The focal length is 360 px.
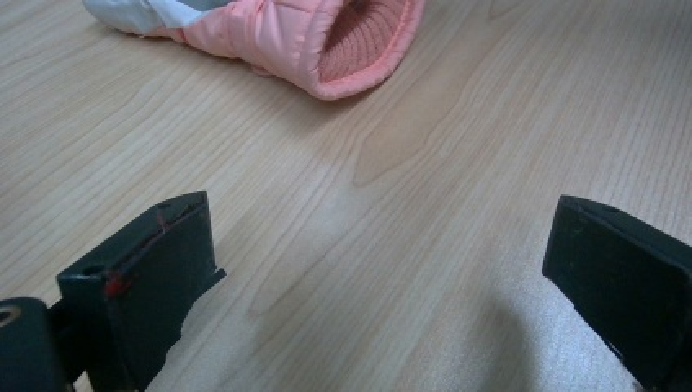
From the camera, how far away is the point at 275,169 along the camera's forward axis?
0.145 metres

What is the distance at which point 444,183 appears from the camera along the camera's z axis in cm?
13.4

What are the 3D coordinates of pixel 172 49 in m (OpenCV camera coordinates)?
(-0.099, -0.084, 0.201)

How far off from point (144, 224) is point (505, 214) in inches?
4.35

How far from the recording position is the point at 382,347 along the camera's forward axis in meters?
0.105

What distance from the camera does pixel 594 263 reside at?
7.6 centimetres

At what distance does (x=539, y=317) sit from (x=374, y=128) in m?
0.093

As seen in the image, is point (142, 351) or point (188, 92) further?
point (188, 92)

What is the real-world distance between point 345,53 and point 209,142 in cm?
7.1

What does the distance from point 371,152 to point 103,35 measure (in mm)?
194

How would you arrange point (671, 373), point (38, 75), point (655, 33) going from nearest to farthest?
point (671, 373) → point (655, 33) → point (38, 75)

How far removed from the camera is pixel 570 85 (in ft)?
0.512

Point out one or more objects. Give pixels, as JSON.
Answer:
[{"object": "pink cuff", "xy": [327, 41]}]

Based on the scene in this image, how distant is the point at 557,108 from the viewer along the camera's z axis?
0.150 m

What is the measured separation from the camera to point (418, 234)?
123 mm

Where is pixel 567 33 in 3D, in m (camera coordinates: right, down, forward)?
(0.111, -0.082, 0.177)

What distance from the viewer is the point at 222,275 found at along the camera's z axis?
0.122 m

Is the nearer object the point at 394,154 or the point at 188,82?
the point at 394,154
